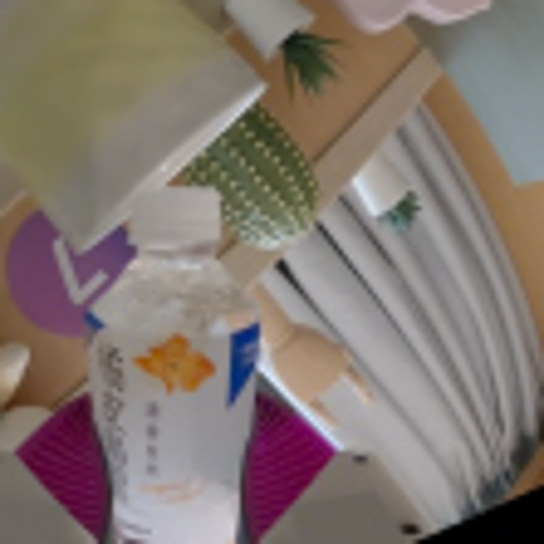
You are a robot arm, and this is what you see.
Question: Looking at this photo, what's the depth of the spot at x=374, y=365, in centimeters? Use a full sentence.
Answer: The distance between the lens and the spot at x=374, y=365 is 83.3 centimeters.

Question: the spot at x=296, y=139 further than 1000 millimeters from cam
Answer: No

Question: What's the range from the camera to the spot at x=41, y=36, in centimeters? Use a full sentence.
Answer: The camera sees the spot at x=41, y=36 at a depth of 9.3 centimeters.

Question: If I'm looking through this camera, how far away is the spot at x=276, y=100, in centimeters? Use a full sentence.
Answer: The spot at x=276, y=100 is at a depth of 40.8 centimeters.

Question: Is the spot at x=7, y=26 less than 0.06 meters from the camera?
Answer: No

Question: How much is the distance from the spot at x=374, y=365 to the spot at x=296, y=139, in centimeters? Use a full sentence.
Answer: From the spot at x=374, y=365 to the spot at x=296, y=139 it is 55.5 centimeters.

